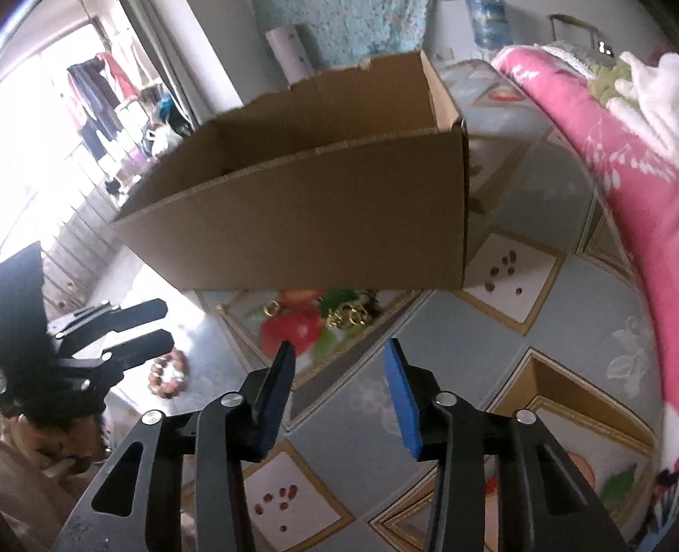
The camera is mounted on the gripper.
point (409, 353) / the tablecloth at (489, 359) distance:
4.9 cm
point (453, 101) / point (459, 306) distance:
12.0 cm
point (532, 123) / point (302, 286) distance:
32.5 cm
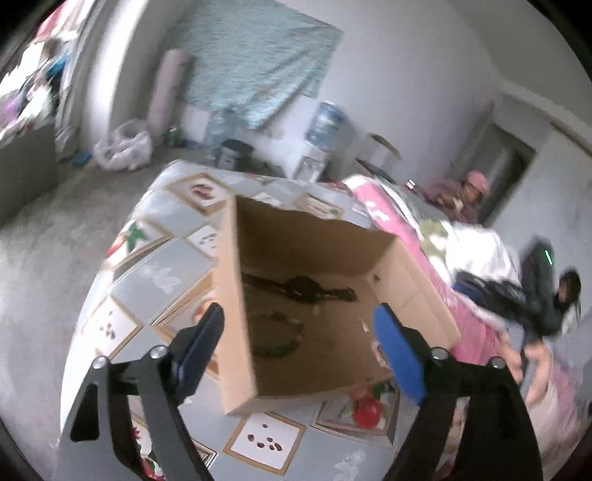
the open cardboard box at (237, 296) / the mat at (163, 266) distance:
17.1 cm
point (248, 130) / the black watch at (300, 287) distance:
179.8 cm
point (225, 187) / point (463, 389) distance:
51.2 cm
